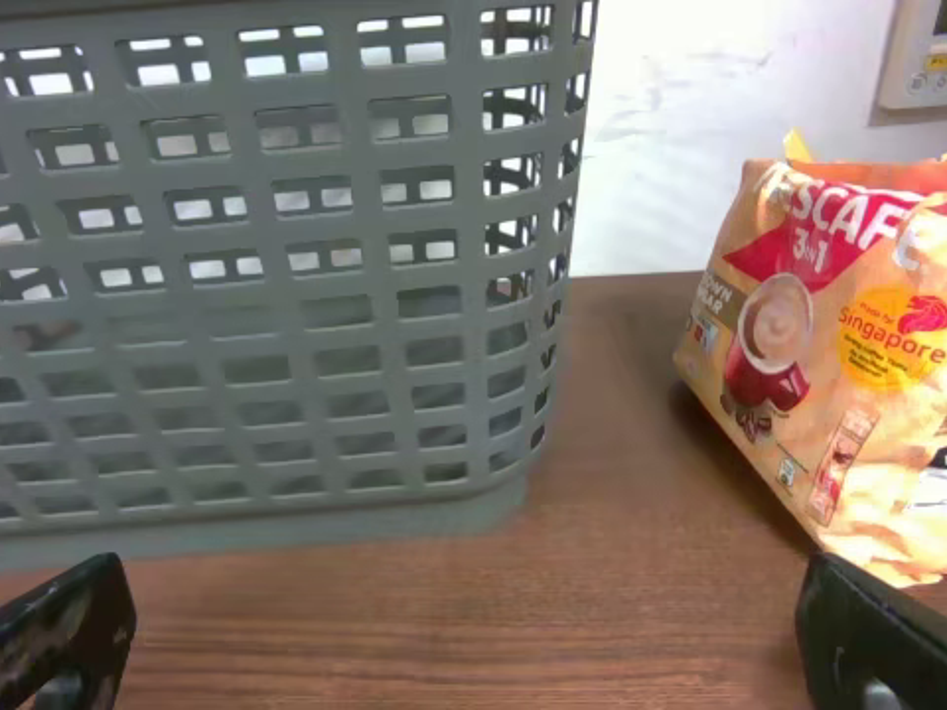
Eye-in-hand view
What is the lateral distance, with direction, from the gripper tips to the Nescafe bag seen at x=890, y=375?
(1) right: 0.168 metres
(2) left: 0.168 metres
-> (1) right: 0.168 metres
In the direction the gripper is pointing, how far off is the Nescafe bag seen at x=890, y=375?
(1) 0.240 metres
(2) 0.364 metres
(3) 0.159 metres
(4) 0.551 metres
-> (3) 0.159 metres
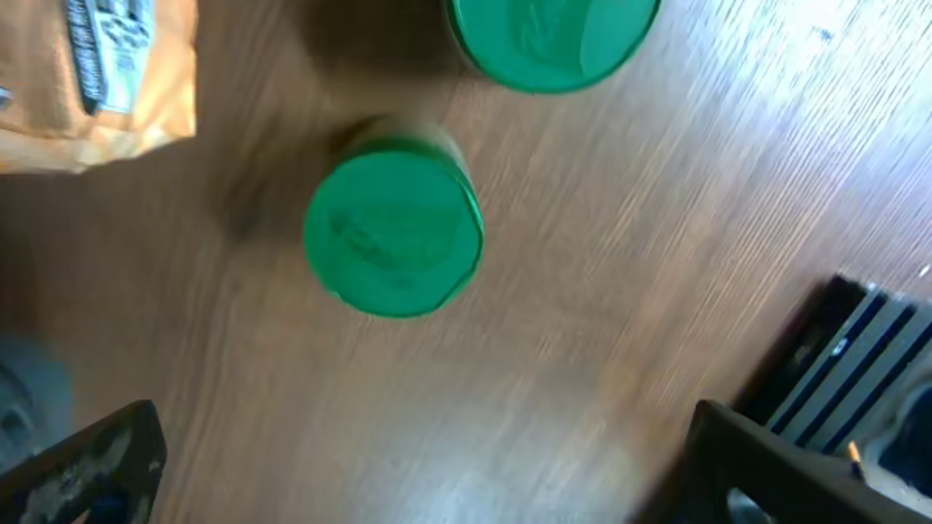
What is the lateral distance, with direction, from the gripper tips to the jars seen at x=393, y=232?
-> left: 0.014 metres
In the direction the gripper is pointing, how far off is the snack bag seen at x=72, y=58?
(1) 0.103 metres
(2) 0.023 metres
(3) 0.048 metres
-> (1) 0.103 metres
